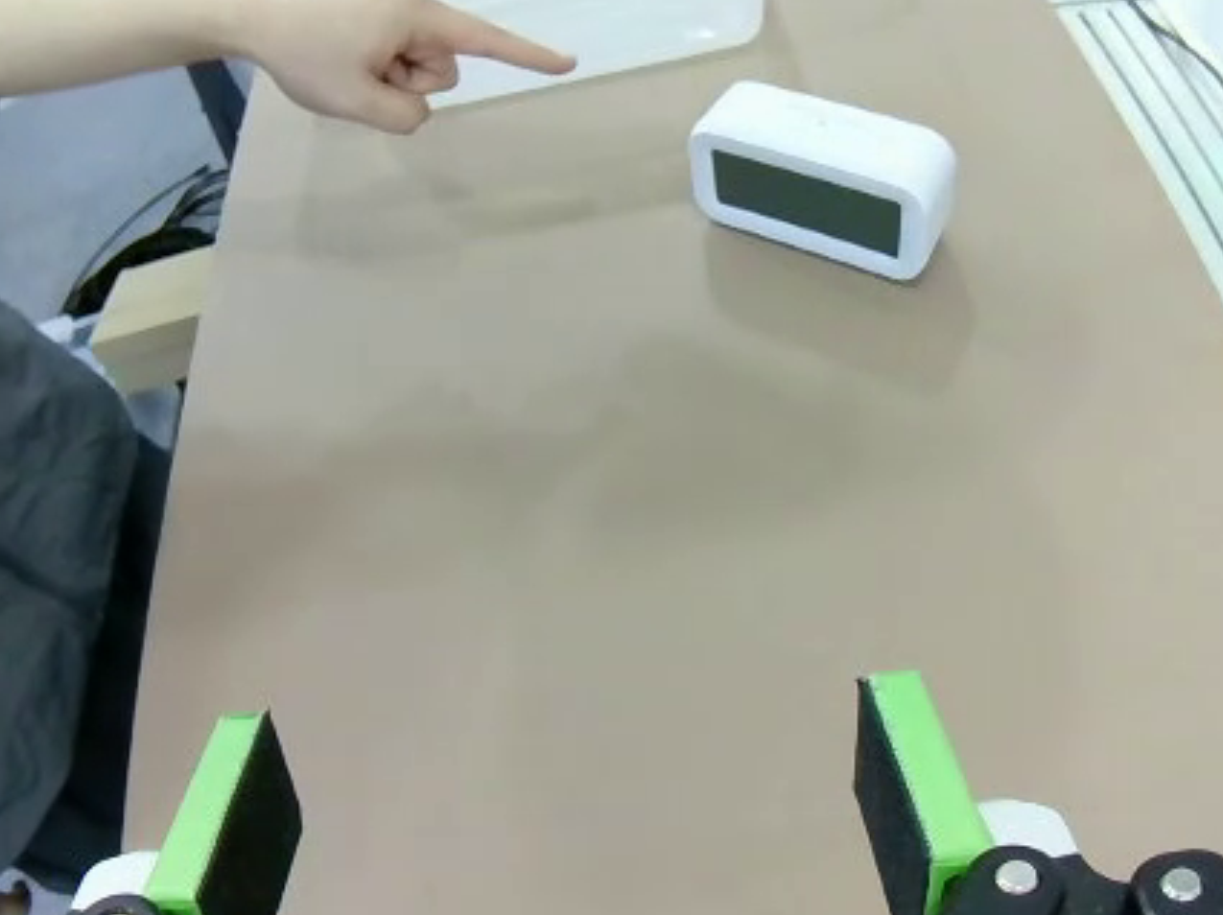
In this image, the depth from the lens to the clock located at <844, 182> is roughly 50.3 centimetres.
